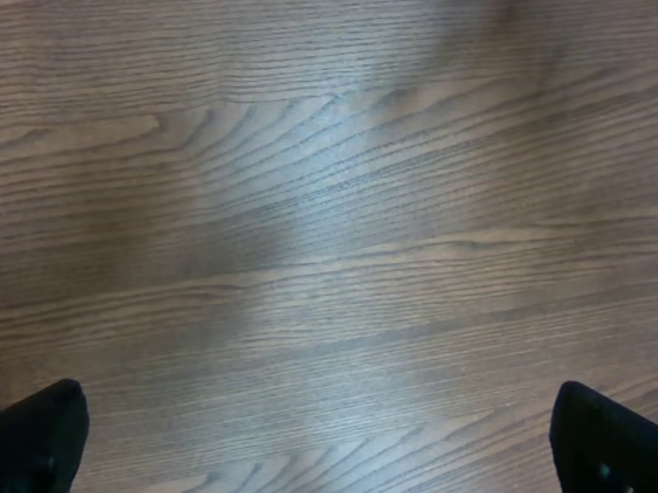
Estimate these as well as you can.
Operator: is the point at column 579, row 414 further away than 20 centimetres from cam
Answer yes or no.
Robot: no
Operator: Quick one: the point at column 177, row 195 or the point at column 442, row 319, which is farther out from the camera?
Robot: the point at column 442, row 319
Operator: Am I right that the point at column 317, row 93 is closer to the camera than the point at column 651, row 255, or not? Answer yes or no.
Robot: yes
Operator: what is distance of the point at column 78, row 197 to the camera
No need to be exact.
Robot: Maybe 31 centimetres.
